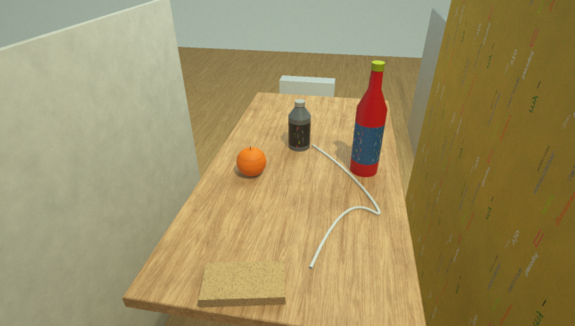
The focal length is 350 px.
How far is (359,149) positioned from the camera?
0.91 m

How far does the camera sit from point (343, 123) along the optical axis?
3.986 ft

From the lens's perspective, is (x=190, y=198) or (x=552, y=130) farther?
(x=190, y=198)

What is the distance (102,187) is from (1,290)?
1.194 ft

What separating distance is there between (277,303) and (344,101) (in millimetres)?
939

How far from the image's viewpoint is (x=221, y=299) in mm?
602

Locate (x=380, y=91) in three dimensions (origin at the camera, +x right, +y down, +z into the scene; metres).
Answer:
(0.222, -0.172, 0.834)

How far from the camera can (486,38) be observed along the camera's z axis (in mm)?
836

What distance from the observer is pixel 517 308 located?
590mm

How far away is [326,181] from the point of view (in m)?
0.93

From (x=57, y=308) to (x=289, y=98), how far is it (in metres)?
1.01

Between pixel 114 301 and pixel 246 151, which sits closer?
pixel 246 151

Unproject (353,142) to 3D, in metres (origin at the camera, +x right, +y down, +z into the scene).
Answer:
(0.175, -0.055, 0.919)

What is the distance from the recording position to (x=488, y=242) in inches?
28.47

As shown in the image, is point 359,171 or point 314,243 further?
point 359,171

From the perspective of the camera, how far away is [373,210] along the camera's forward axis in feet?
2.68

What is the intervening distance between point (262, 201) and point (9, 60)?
2.032ft
